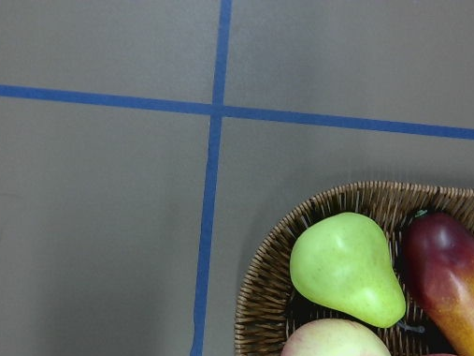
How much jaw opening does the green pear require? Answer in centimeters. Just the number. 6.9
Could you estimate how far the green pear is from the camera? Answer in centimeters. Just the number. 29.9
